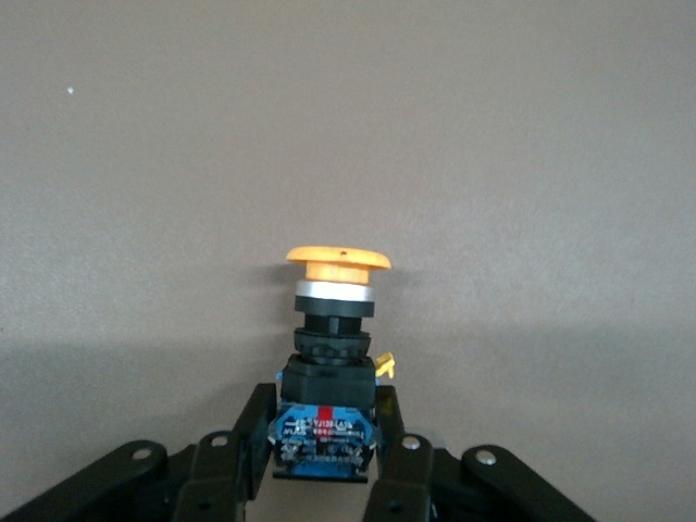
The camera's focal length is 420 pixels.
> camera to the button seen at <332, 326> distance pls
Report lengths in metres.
Roughly 0.140 m.
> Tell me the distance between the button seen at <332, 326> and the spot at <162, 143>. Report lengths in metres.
Around 0.107 m.
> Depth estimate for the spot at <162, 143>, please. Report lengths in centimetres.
Roughly 17.4 cm from the viewpoint.
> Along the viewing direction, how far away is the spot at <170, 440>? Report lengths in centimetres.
Around 16.1 cm.
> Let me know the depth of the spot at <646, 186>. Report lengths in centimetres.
19.1 cm, roughly.
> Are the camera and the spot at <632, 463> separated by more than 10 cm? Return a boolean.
True
